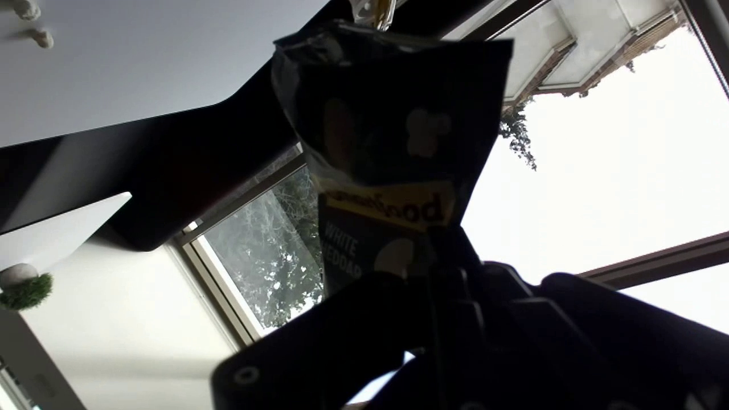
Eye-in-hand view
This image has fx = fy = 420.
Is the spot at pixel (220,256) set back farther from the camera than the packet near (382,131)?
Yes.
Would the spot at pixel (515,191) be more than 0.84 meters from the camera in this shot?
Yes.
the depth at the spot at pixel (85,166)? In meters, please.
1.57 meters from the camera.
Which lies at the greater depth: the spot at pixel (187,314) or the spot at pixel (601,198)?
The spot at pixel (187,314) is the farther one.
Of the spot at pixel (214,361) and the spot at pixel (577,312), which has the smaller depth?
The spot at pixel (577,312), I think.
